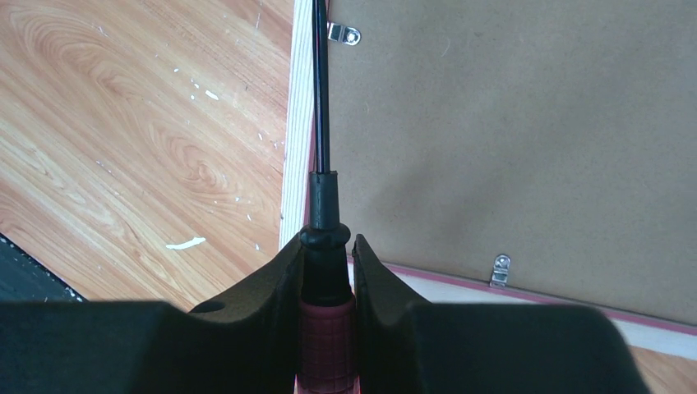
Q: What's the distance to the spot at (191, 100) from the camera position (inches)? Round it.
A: ~8 in
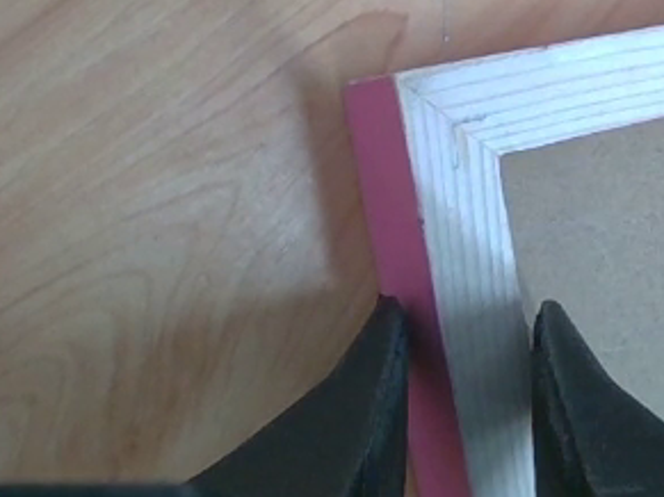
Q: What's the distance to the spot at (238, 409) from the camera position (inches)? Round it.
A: ~6 in
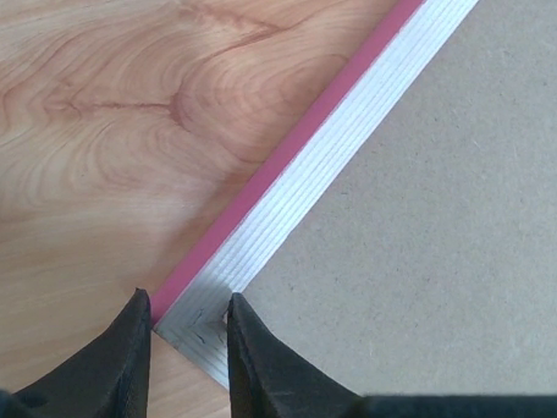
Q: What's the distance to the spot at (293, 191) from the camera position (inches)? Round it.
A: ~6 in
